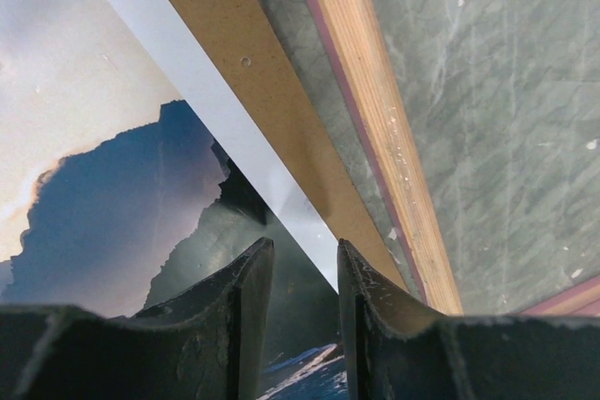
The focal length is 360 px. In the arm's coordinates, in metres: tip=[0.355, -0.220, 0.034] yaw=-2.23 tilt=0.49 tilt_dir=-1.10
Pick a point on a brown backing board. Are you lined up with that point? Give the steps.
Brown backing board: pixel (250, 75)
Spot straight below the gripper: (297, 223)
Offset right in the picture ≈ -0.017 m
Offset up in the picture ≈ 0.064 m
Picture right, in the arm's axes = (cos(yaw), sin(yaw)) = (cos(-2.23), sin(-2.23)) = (-0.612, -0.790)
Picture up, in the arm's axes = (-sin(yaw), cos(yaw)) = (0.790, -0.612)
Move = offset right · picture right + offset up · picture up = -0.017 · (-0.612, -0.790) + 0.064 · (0.790, -0.612) = (0.061, -0.026) m
New position = tip + move = (0.355, -0.220) + (0.061, -0.026) = (0.416, -0.246) m
Length of the move = √(0.061² + (-0.026)²) = 0.066 m
Lined up (within 0.02 m)? 0.066 ≥ 0.02, so no
